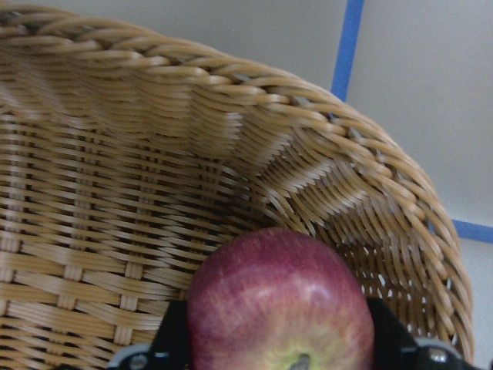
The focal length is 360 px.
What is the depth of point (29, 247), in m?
0.185
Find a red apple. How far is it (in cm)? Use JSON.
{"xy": [278, 304], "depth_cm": 12.3}
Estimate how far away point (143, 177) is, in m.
0.189
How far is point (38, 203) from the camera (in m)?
0.185
